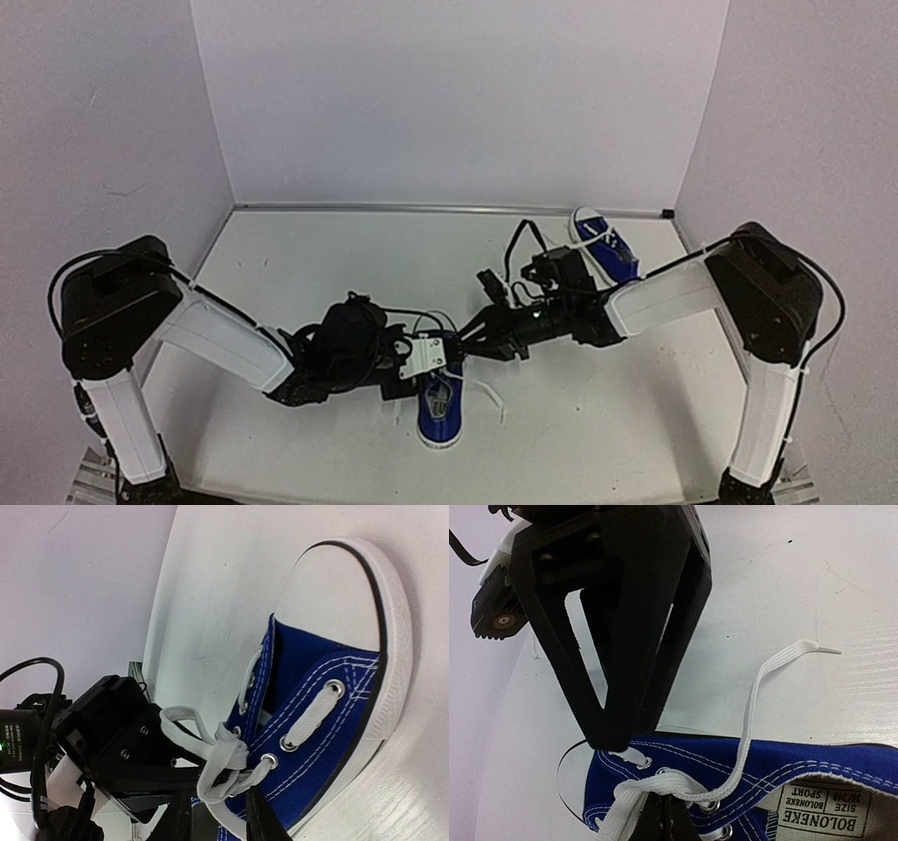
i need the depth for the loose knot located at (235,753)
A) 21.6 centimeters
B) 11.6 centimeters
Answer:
B
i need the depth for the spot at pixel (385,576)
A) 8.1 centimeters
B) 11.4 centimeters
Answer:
A
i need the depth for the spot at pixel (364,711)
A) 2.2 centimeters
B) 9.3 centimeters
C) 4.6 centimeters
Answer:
B
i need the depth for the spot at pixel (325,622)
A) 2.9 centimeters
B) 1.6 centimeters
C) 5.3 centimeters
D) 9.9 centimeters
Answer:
D
